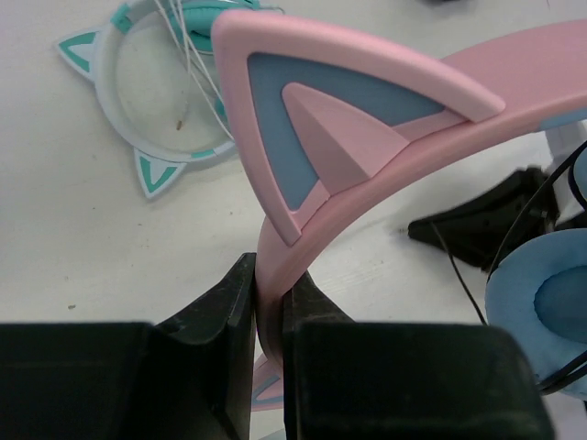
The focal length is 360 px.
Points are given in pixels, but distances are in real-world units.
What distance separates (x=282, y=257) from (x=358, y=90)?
4.7 centimetres

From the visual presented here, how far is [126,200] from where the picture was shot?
1.209 feet

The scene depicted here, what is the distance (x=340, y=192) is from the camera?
8.5 cm

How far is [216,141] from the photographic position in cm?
38.2

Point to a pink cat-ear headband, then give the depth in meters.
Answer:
(368, 174), 0.079 meters

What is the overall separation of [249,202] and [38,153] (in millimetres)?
216

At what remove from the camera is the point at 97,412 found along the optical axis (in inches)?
1.22

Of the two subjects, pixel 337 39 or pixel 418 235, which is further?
pixel 418 235

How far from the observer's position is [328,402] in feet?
0.105

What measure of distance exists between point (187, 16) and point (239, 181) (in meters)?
0.160

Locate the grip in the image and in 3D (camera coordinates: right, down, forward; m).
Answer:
[271, 302], at (-0.005, 0.023, 0.107)

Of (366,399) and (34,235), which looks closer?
(366,399)

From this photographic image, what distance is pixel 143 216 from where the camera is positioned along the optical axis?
0.372m

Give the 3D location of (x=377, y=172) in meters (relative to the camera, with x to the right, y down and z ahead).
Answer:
(0.020, -0.011, 0.079)

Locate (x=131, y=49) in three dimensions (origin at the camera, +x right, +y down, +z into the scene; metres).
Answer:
(-0.160, -0.179, 0.368)

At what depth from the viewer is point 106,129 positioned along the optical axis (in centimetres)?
36.5

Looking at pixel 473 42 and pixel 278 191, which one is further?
pixel 473 42

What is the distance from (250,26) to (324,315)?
6.1 cm

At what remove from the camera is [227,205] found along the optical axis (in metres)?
0.387
